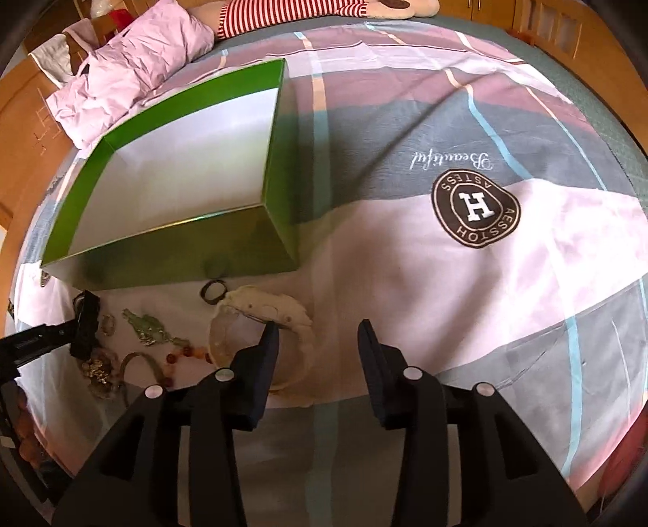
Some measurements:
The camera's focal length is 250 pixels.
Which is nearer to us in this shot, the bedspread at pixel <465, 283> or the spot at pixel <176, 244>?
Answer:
It looks like the spot at pixel <176, 244> is nearer.
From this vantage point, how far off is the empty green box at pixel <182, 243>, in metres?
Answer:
Approximately 0.128 metres.
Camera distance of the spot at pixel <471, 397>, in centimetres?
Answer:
Looks like 6.5 centimetres.
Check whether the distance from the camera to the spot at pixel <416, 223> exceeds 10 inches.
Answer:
nope
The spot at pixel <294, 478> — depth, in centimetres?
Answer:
The camera is 11.2 centimetres from the spot at pixel <294, 478>.
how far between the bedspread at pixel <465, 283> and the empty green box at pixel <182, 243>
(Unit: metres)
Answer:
About 0.180 metres, straight-line.
